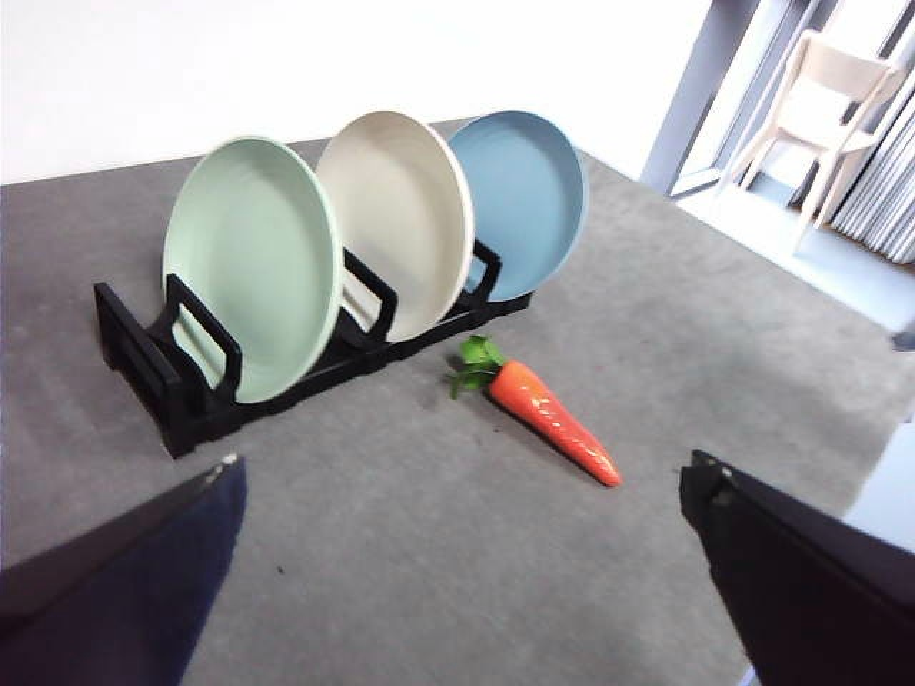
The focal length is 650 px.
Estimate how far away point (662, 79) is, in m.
1.59
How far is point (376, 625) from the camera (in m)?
0.42
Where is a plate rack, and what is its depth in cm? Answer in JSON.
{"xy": [159, 378], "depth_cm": 44.3}
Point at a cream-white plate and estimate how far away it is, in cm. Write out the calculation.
Location: (402, 220)
Endpoints: (359, 117), (450, 308)
Apparent size = sqrt((450 - 359)**2 + (308 - 117)**2) = 212 px
Physical size ~ 19.3 cm
Distance from the camera = focal length * physical size / apparent size = 650 * 19.3 / 212 = 59.2 cm
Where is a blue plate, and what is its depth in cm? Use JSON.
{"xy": [522, 193], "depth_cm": 68.7}
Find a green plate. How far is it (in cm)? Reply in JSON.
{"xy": [259, 263], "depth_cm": 53.2}
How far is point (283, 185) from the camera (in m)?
0.50
